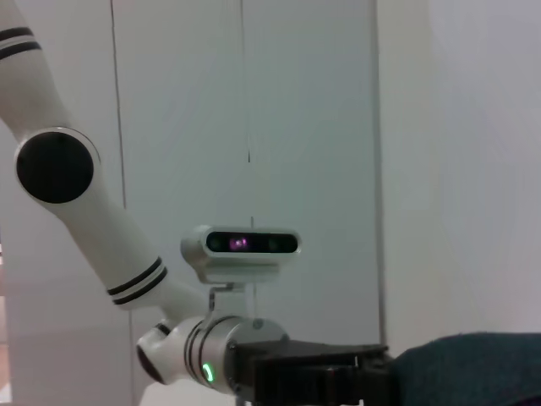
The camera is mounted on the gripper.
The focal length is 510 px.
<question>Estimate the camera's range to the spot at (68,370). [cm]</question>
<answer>Approximately 156.3 cm</answer>
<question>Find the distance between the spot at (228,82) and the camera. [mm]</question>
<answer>Approximately 1423 mm</answer>
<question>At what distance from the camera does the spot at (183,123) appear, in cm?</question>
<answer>Approximately 143.5 cm</answer>
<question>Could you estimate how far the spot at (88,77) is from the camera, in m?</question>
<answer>Approximately 1.438 m</answer>
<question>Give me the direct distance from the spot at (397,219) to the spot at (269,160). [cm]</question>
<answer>Approximately 38.8 cm</answer>
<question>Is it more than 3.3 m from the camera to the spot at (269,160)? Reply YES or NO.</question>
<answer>NO</answer>
